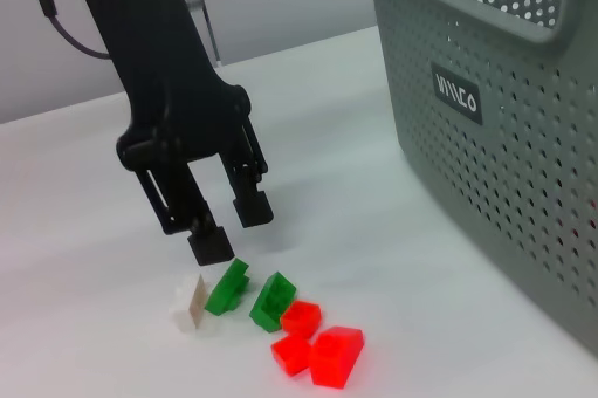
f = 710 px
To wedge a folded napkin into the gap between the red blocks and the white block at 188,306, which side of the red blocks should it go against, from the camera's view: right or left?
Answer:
Left.
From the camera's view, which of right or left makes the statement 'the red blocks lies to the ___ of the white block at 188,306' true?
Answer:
Right.
